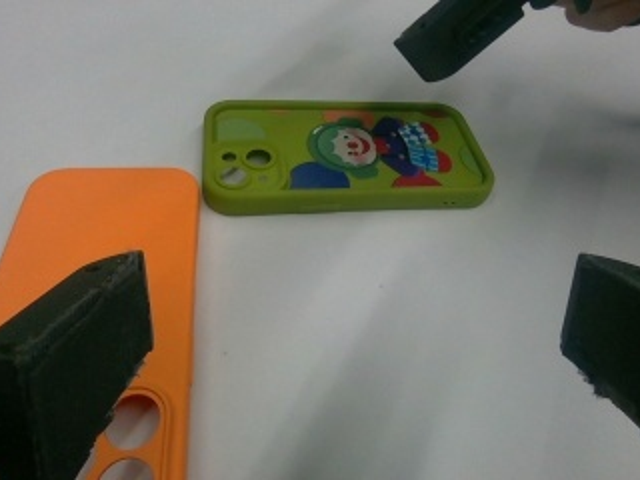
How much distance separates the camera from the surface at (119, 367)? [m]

That's 0.077 m.

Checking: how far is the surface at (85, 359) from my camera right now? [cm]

Looks like 6.7 cm.

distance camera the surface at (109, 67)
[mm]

Around 267 mm.

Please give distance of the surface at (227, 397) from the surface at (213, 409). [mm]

It comes to 6 mm.

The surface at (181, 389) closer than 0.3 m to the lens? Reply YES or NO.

YES.

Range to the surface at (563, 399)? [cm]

Looks like 16.8 cm.

